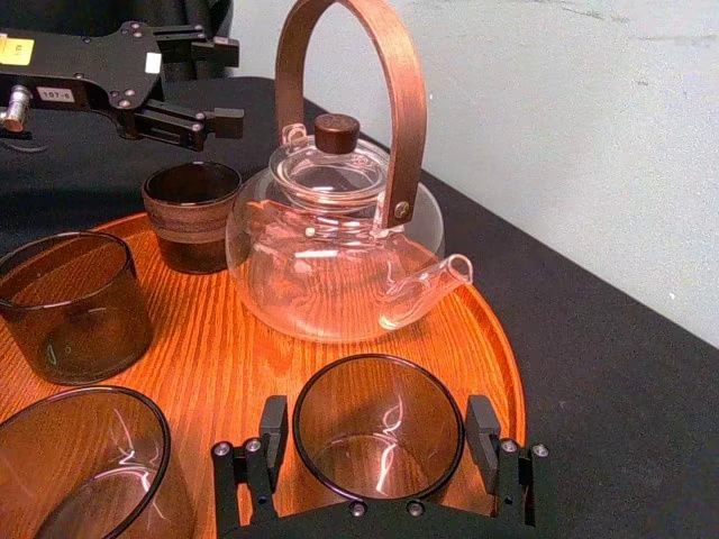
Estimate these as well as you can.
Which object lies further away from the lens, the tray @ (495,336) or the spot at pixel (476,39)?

The spot at pixel (476,39).

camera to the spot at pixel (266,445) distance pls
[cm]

About 15.5cm.

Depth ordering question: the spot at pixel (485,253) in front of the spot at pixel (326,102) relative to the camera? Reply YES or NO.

YES.

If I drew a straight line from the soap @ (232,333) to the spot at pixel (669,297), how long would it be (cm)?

This photo doesn't show any soap.

